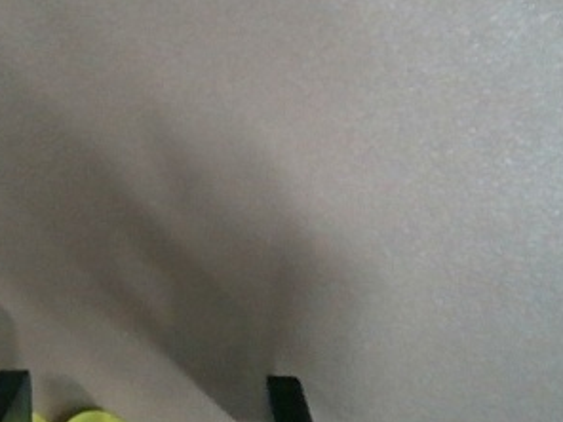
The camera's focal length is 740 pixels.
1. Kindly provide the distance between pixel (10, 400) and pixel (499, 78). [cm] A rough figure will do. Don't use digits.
eleven centimetres
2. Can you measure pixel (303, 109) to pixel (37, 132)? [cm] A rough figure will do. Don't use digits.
five centimetres
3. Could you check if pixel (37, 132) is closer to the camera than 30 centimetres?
yes
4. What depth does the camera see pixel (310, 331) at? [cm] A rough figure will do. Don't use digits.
sixteen centimetres
